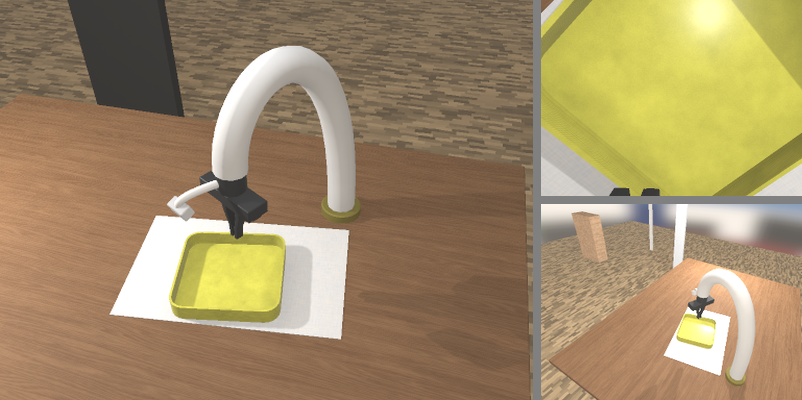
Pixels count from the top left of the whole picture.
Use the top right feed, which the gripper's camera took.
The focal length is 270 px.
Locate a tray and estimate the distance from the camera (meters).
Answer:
[694,71], 0.225 meters

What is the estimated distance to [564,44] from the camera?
0.763ft

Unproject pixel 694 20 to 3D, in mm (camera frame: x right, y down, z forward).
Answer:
(19, -60, 210)

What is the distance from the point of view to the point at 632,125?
0.251 m

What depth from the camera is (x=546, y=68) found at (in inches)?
9.54

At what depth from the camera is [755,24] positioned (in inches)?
8.04

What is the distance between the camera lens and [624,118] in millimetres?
250

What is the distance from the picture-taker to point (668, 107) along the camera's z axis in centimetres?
24.0

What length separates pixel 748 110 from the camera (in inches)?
9.05

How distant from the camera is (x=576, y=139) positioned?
0.237 meters
